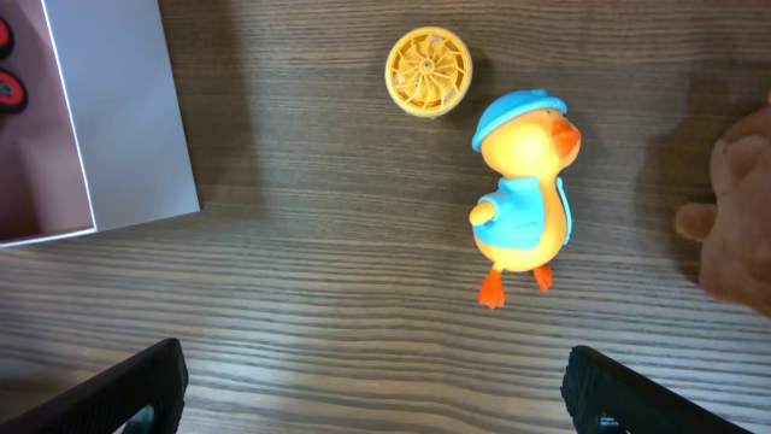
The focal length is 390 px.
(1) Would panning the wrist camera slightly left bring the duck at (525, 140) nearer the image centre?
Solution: No
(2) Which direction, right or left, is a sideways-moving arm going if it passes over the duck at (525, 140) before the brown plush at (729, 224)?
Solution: Right
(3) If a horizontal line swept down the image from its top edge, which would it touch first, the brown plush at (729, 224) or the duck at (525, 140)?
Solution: The duck
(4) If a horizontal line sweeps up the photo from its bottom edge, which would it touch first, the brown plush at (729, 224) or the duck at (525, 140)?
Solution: The brown plush
